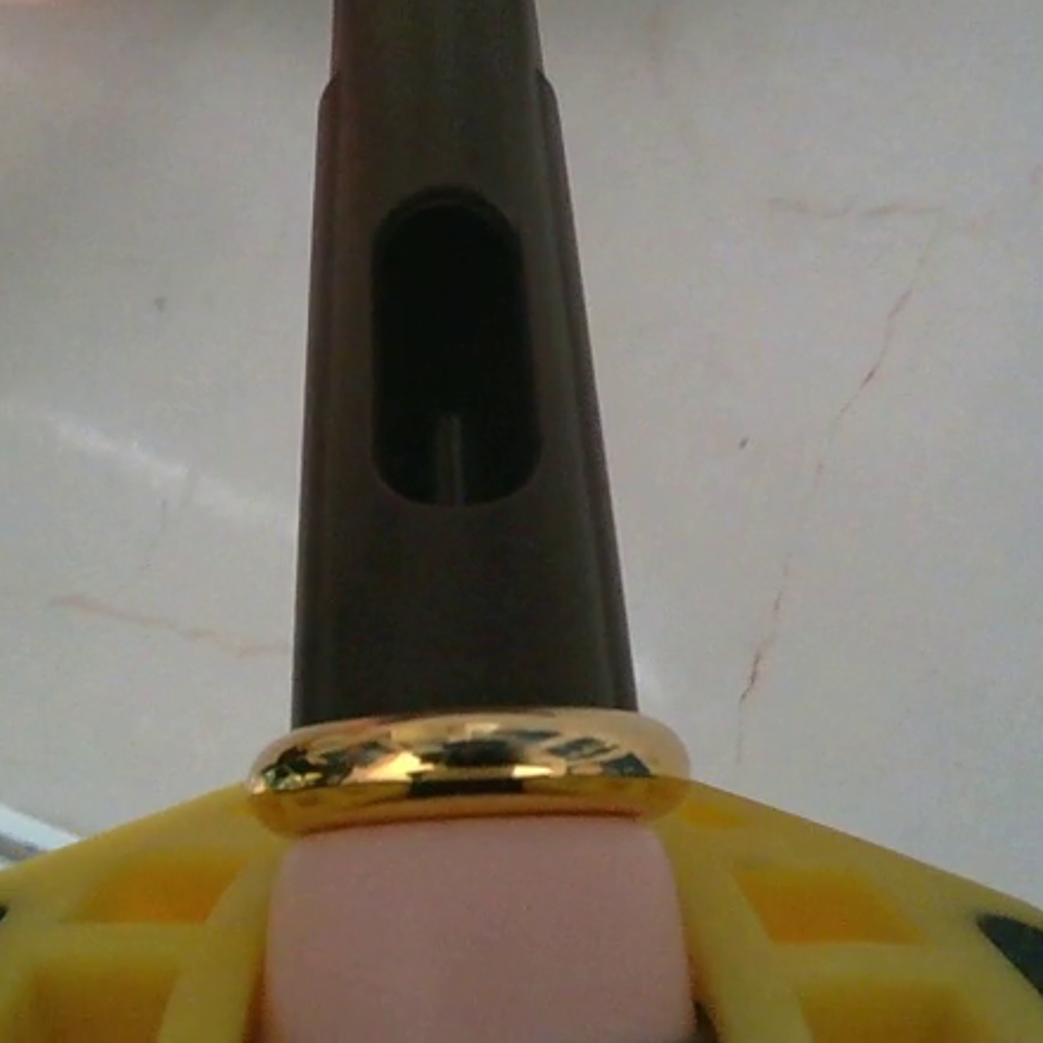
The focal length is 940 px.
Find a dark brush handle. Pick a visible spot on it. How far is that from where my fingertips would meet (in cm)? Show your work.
Where the fingertips would meet: pixel (487, 807), depth ≈ 9.4 cm
Dark brush handle: pixel (453, 382), depth ≈ 7.9 cm
Ahead = object depth - fingertip depth = 7.9 - 9.4 = -1.5 cm
Right of the fingertips ≈ -0.3 cm
Down from the fingertips ≈ -4.1 cm
Straight-line distance = sqrt(ahead^2 + right^2 + down^2) = sqrt((-1.5)^2 + (-0.3)^2 + (-4.1)^2) = 4.4 cm
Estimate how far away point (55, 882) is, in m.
0.066
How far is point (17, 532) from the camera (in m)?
0.224
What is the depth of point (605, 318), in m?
0.203
